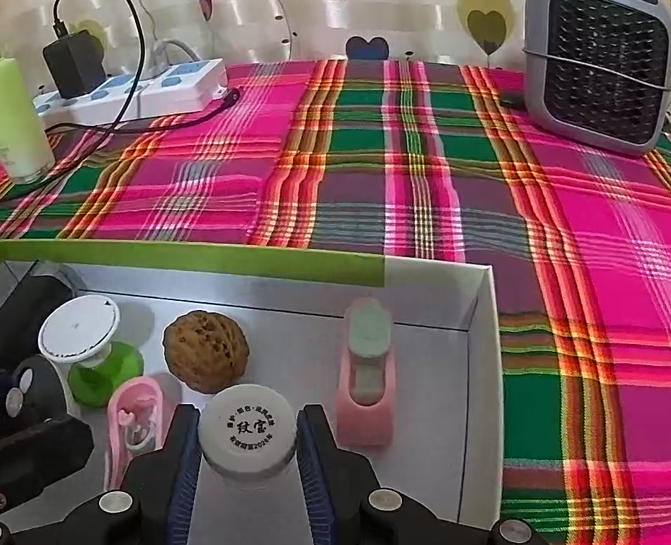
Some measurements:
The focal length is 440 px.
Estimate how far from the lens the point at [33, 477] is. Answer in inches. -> 3 inches
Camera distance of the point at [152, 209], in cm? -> 24 centimetres
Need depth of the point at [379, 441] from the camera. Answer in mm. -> 129 millimetres
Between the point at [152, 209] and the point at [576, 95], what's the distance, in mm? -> 296 millimetres
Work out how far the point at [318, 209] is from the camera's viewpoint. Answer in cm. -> 23 centimetres
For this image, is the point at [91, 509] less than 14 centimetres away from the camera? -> Yes
